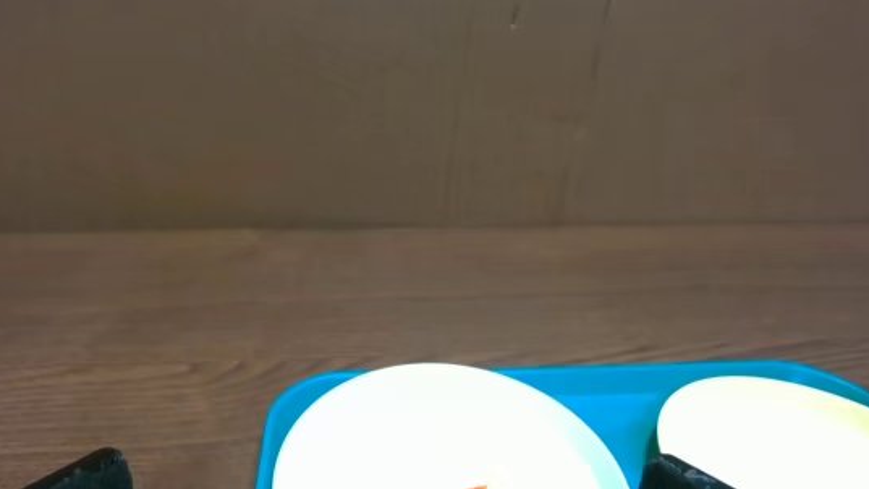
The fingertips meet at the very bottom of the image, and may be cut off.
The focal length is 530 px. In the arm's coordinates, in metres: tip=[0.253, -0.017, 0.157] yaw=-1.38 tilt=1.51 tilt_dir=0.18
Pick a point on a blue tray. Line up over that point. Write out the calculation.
Blue tray: pixel (615, 394)
Where the gripper would land: below the picture
Error right in the picture: about 0.173 m
Error up in the picture: about 0.220 m
Picture right, in the arm's axes = (cos(yaw), sin(yaw)) = (cos(-1.38), sin(-1.38)) = (0.190, -0.982)
Picture up, in the arm's axes = (-sin(yaw), cos(yaw)) = (0.982, 0.190)
Move = error right * picture right + error up * picture up = 0.173 * (0.190, -0.982) + 0.220 * (0.982, 0.190) = (0.249, -0.128) m
Target = tip + move = (0.253, -0.017) + (0.249, -0.128) = (0.502, -0.145) m
Length of the move = sqrt(0.249^2 + (-0.128)^2) = 0.280 m
Lined up already (within 0.02 m)? 0.280 >= 0.02, so no
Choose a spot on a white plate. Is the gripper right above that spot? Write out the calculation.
White plate: pixel (424, 433)
Where the gripper would land: below the picture
Error right in the picture: about 0.034 m
Error up in the picture: about 0.174 m
Picture right, in the arm's axes = (cos(yaw), sin(yaw)) = (cos(-1.38), sin(-1.38)) = (0.190, -0.982)
Picture up, in the arm's axes = (-sin(yaw), cos(yaw)) = (0.982, 0.190)
Move = error right * picture right + error up * picture up = 0.034 * (0.190, -0.982) + 0.174 * (0.982, 0.190) = (0.177, 0.000) m
Target = tip + move = (0.253, -0.017) + (0.177, 0.000) = (0.430, -0.017) m
Length of the move = sqrt(0.177^2 + 0.000^2) = 0.177 m
Lined up (within 0.02 m)? 0.177 >= 0.02, so no
